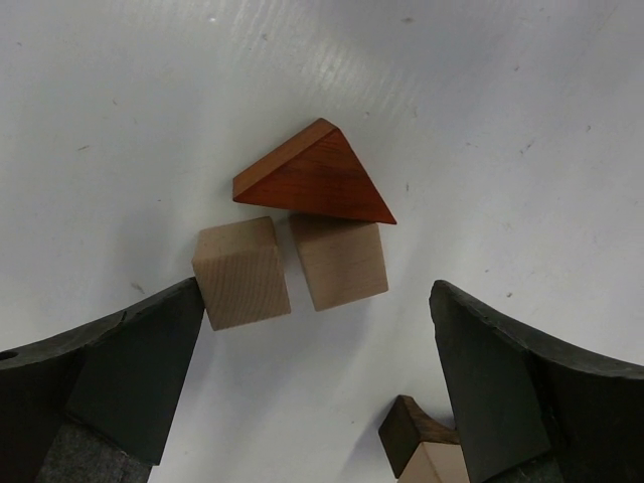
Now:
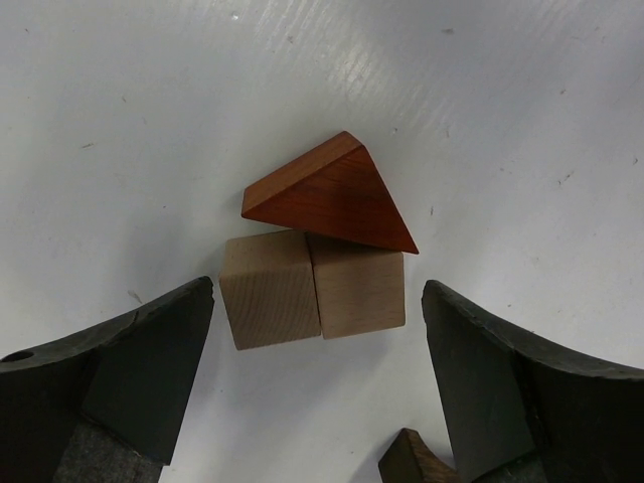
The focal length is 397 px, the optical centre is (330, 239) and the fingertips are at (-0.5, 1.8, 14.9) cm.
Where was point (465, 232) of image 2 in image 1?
[439, 204]
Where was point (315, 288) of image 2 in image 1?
[301, 264]
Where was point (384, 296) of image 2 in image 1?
[367, 265]
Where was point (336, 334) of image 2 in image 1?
[326, 305]
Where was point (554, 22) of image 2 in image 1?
[503, 6]
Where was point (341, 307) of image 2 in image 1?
[327, 279]
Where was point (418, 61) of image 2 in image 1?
[382, 49]
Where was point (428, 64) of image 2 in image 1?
[392, 52]
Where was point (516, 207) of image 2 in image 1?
[485, 178]
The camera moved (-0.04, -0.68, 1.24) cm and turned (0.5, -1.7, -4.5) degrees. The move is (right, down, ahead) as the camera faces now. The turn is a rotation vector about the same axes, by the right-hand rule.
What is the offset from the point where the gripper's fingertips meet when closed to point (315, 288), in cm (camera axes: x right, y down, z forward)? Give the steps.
In image 1: (301, 264)
Lens distortion: small
Without the rotation = (301, 264) rotated by (-0.5, 1.7, 4.5) degrees = (311, 266)
Disparity in y = 266 - 288 = -22 px
Pixels from centre = 266 - 239 = 27 px
Depth = (focal length * move down - pixels from centre * move ahead) / disparity = (397 * (-0.68) - 27 * 1.24) / (-22) = (-269.96 - 33.48) / (-22) = -303.44 / (-22) = 13.8 cm
Right of the camera = (x - centre x) * depth / focal length = (315 - 330) * 13.8 / 397 = -0.5 cm
Down from the camera = (y - centre y) * depth / focal length = (288 - 239) * 13.8 / 397 = 1.7 cm
Offset = (right, down, depth) - fingertips = (-0.5, 1.7, 13.8) - (-0.5, 1.8, 14.9) = (0.0, -0.1, -1.1) cm
Between the fingers? yes
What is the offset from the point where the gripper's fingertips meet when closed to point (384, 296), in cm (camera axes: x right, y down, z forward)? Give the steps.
In image 1: (367, 265)
Lens distortion: small
Without the rotation = (367, 265) rotated by (-0.5, 1.7, 4.5) degrees = (377, 272)
Disparity in y = 272 - 296 = -24 px
Pixels from centre = 272 - 239 = 33 px
Depth = (focal length * move down - pixels from centre * move ahead) / disparity = (397 * (-0.68) - 33 * 1.24) / (-24) = (-269.96 - 40.92) / (-24) = -310.88 / (-24) = 13.0 cm
Right of the camera = (x - centre x) * depth / focal length = (384 - 330) * 13.0 / 397 = 1.8 cm
Down from the camera = (y - centre y) * depth / focal length = (296 - 239) * 13.0 / 397 = 1.9 cm
Offset = (right, down, depth) - fingertips = (1.8, 1.9, 13.0) - (-0.5, 1.8, 14.9) = (2.3, 0.1, -1.9) cm
Between the fingers? maybe
